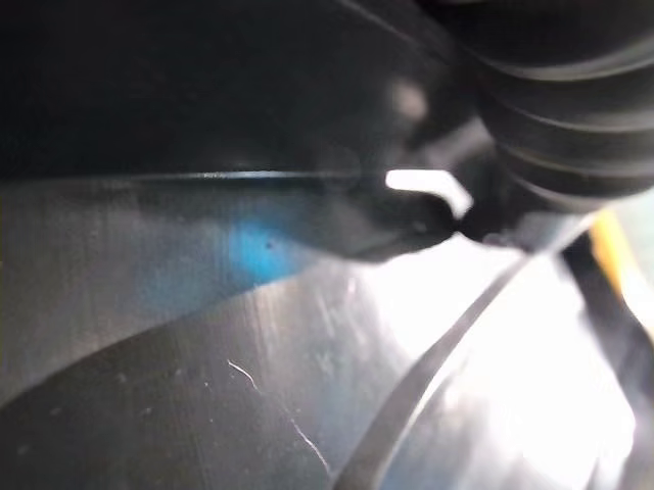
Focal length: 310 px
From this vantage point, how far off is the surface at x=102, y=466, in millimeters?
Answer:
Its depth is about 64mm.
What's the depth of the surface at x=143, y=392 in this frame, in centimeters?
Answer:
Roughly 7.2cm from the viewpoint.
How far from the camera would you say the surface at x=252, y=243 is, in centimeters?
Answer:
The surface at x=252, y=243 sits about 8.9cm away.
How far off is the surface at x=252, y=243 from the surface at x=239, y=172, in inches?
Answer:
Just about 0.8in.
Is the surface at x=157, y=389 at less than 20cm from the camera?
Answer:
yep
